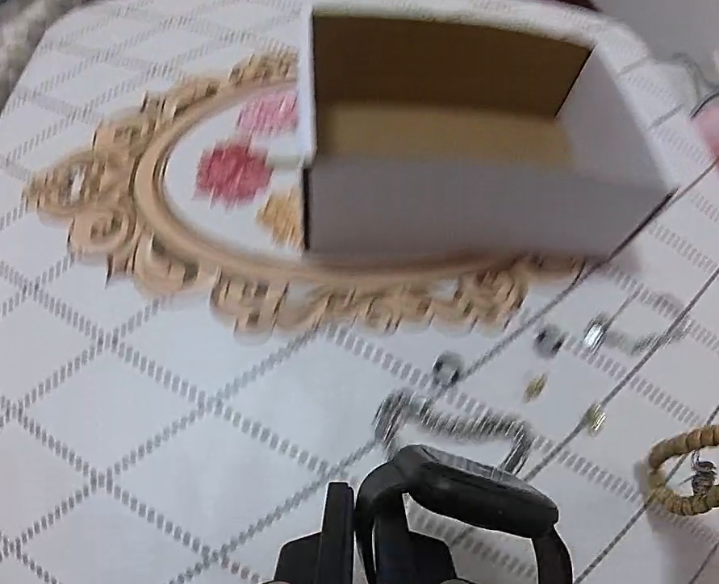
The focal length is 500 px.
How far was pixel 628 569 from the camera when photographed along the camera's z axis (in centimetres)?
19.1

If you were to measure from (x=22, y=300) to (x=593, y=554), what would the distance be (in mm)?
324

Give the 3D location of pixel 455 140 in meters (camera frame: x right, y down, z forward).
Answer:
(0.058, -0.095, 0.293)

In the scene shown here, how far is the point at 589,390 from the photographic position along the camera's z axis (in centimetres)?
23.2

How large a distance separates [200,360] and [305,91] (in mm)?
131

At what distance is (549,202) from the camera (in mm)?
221

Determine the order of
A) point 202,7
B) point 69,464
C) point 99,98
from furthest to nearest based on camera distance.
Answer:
1. point 202,7
2. point 99,98
3. point 69,464

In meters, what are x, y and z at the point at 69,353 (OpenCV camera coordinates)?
(-0.145, 0.026, 0.216)

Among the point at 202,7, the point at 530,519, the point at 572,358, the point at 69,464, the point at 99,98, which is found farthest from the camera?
the point at 202,7

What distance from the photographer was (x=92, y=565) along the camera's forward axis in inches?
6.80

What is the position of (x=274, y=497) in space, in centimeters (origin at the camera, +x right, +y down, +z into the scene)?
(-3.7, 8.7, 19.7)

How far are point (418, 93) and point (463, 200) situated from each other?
11.8 cm

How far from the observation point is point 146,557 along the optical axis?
0.178 meters

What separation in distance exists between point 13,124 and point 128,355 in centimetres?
22.3

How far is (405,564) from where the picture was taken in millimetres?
88

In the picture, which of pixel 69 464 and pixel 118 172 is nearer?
pixel 69 464

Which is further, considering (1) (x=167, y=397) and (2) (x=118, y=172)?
(2) (x=118, y=172)

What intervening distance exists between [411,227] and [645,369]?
15.1 centimetres

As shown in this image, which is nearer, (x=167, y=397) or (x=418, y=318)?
(x=167, y=397)

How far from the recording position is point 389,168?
198 millimetres

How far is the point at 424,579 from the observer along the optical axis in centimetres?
8.4

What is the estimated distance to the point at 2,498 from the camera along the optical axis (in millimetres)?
179
